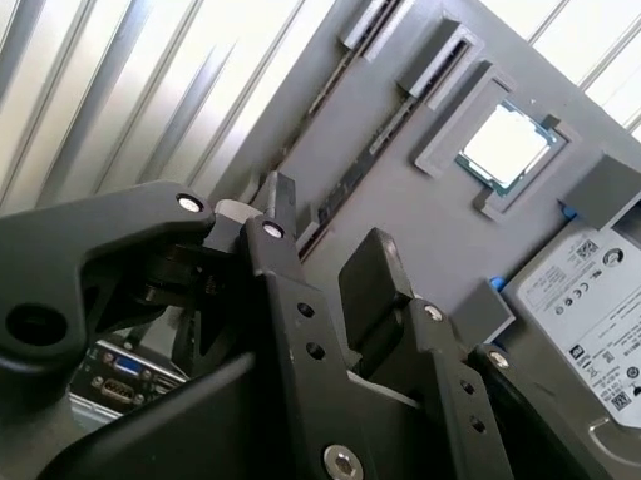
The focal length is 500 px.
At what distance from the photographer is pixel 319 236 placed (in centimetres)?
25.0

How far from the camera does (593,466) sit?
0.303 ft

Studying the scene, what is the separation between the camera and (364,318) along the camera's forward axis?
134 mm

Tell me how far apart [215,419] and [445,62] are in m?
0.190

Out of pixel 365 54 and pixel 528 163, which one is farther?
pixel 528 163

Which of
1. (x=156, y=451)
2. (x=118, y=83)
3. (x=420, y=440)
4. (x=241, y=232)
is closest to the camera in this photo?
(x=156, y=451)

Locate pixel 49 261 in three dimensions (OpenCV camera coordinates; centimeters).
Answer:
(-3.9, 0.3, 7.0)

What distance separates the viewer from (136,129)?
24.4 cm

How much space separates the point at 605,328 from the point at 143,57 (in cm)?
24.7

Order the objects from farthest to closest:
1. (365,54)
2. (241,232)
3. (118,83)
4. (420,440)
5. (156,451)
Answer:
(118,83) > (365,54) > (241,232) > (420,440) > (156,451)

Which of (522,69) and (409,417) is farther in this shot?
(522,69)

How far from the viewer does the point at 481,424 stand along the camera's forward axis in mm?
87

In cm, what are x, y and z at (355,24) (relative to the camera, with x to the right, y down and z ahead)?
(1.4, -8.9, 20.4)

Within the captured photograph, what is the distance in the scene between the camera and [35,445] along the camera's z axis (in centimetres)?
5.7

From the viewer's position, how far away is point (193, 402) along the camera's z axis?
0.068m

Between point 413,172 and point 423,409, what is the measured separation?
0.184 metres

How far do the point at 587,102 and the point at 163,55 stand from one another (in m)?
0.208

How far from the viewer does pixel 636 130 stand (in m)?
0.266

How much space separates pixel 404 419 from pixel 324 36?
18.9 cm

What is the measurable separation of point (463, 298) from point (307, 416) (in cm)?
25.0

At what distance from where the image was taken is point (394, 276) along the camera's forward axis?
134 millimetres

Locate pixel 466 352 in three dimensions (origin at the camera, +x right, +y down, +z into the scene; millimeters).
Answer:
(35, 27, 121)

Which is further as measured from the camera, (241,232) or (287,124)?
(287,124)
